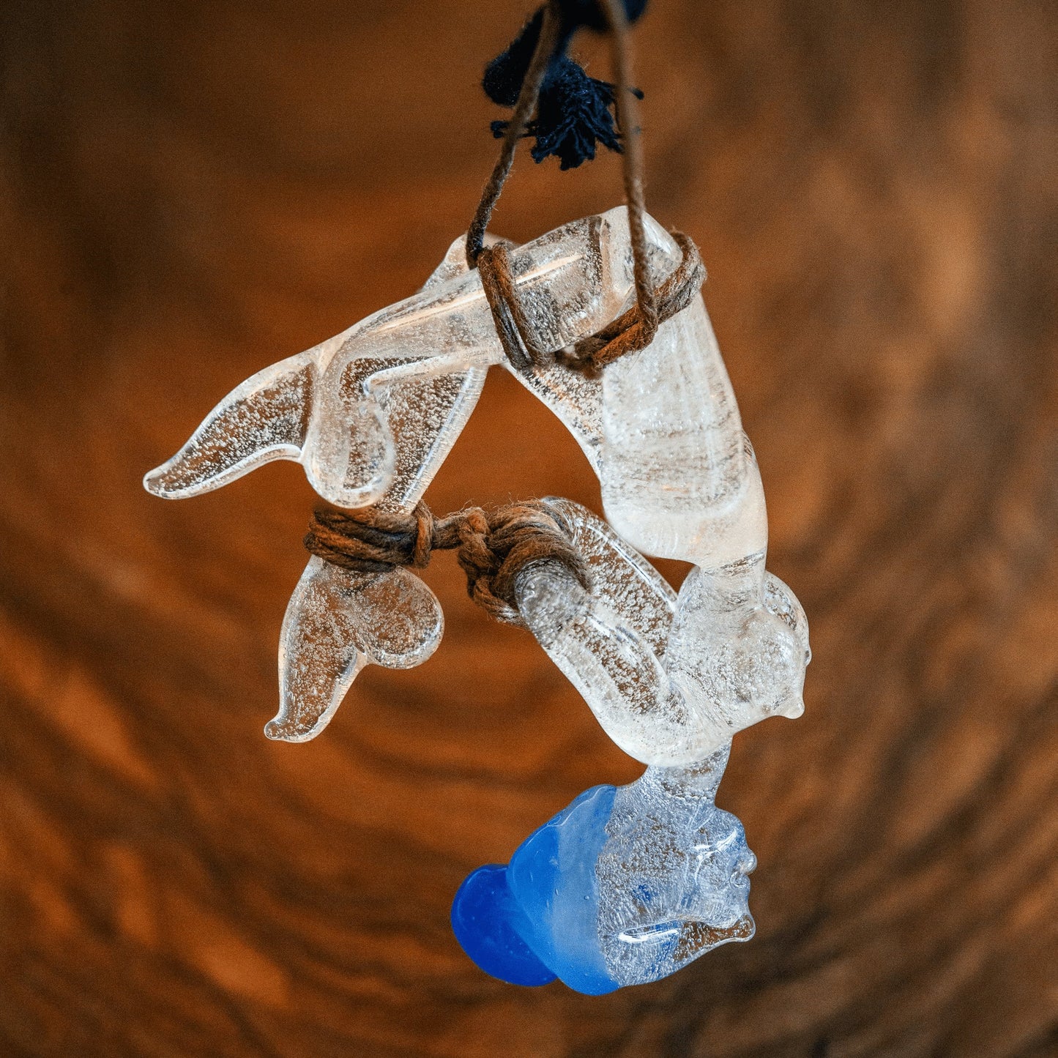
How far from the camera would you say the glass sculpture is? It's 189 millimeters away.
